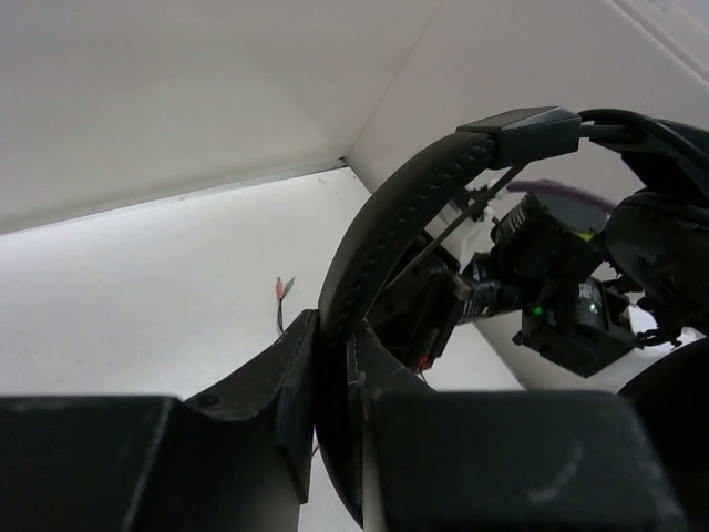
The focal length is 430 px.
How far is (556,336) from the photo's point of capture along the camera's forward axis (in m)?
0.34

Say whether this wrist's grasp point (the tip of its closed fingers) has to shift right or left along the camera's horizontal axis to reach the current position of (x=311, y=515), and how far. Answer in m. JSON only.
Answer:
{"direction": "left", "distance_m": 0.054}

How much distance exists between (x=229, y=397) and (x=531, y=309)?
32.8cm

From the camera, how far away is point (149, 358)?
22.90 inches

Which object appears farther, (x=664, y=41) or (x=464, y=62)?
(x=464, y=62)

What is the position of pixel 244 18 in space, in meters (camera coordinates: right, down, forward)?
(-0.146, -0.329, 0.556)

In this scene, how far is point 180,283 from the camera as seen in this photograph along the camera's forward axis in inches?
26.12

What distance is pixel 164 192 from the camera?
2.404 ft

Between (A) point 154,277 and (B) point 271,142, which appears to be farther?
(B) point 271,142

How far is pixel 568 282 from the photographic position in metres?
0.34

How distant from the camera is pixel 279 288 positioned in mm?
745

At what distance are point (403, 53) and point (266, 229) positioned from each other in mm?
443

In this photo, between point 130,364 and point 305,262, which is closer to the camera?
point 130,364

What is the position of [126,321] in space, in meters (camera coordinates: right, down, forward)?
(-0.318, 0.069, 0.595)

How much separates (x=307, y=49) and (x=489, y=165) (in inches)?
26.28

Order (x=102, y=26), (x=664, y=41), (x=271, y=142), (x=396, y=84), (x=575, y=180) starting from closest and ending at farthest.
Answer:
1. (x=102, y=26)
2. (x=664, y=41)
3. (x=575, y=180)
4. (x=271, y=142)
5. (x=396, y=84)

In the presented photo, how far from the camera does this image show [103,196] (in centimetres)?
65.9

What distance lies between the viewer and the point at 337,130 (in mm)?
932

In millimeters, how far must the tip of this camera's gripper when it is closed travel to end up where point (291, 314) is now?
591

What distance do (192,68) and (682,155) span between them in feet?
1.95

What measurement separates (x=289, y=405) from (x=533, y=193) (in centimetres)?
28.8

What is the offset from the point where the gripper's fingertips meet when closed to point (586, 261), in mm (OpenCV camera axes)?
(177, -25, 171)

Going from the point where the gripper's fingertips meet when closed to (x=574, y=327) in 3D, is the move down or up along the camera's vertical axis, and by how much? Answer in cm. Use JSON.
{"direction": "down", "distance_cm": 2.7}

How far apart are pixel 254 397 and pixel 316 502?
22.95 inches

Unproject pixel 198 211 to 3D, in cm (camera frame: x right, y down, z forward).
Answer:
(-27.6, -10.6, 75.3)

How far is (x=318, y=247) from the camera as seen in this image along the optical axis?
33.13 inches

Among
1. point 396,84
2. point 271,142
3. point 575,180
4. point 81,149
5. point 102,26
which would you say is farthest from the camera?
point 396,84
